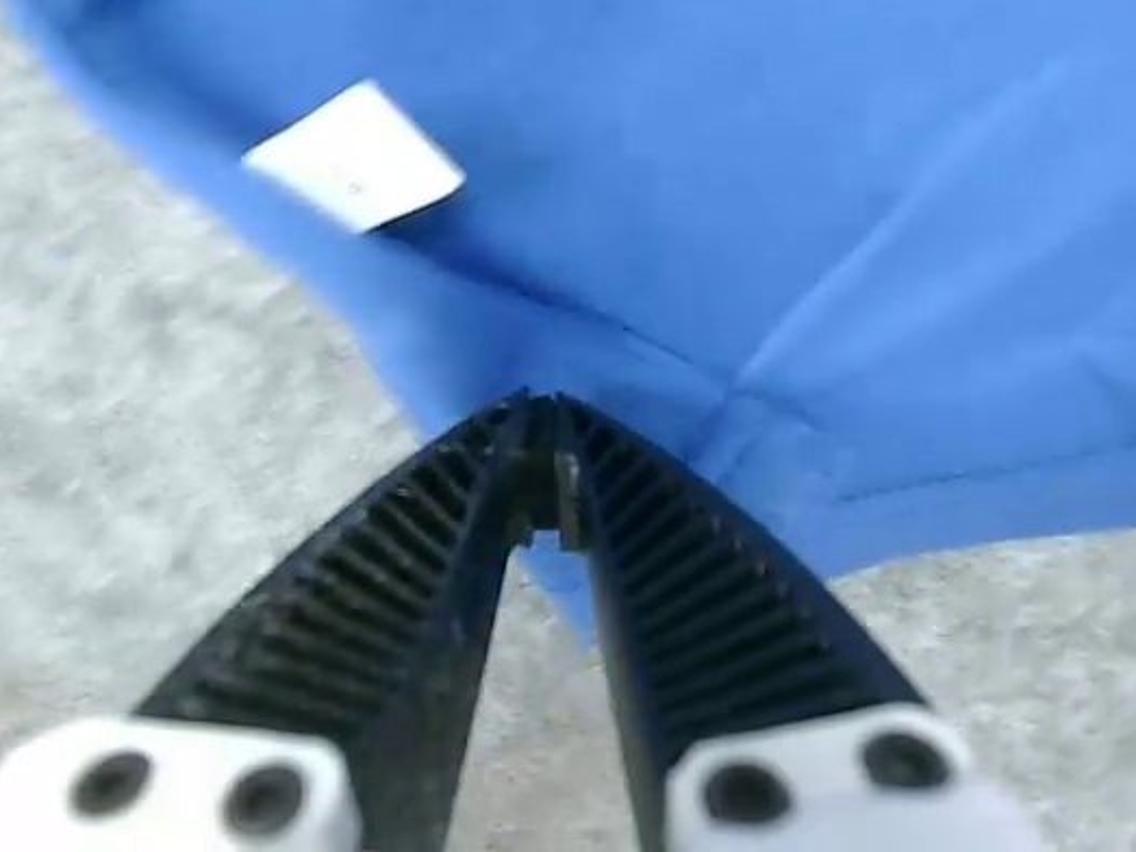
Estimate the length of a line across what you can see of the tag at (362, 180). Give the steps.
Actual size ≈ 1.8 cm
Edge pixels: (317, 109), (389, 223)
Size in pixels = √((389 - 317)² + (223 - 109)²) = 135 px
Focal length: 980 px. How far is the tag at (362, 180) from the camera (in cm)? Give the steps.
Depth = focal length × actual size / size in pixels = 980 × 1.8 / 135 = 13.1 cm
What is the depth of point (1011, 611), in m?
0.17
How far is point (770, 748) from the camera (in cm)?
7.6
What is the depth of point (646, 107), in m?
0.13
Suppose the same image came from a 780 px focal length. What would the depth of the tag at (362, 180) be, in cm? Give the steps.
Depth = focal length × actual size / size in pixels = 780 × 1.8 / 135 = 10.4 cm
